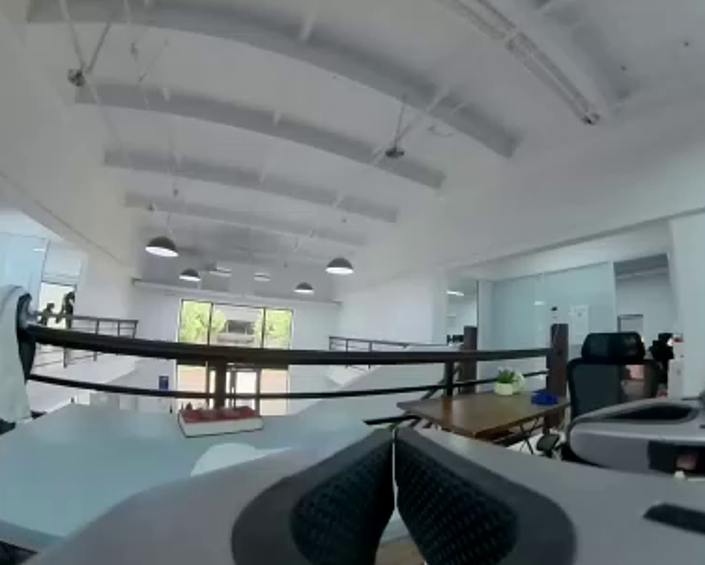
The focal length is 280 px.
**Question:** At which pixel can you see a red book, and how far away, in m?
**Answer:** (219,421), 0.90 metres

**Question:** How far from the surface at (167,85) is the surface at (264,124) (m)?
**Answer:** 1.40 metres

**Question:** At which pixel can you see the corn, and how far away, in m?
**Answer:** I don't see the corn anywhere in the frame.

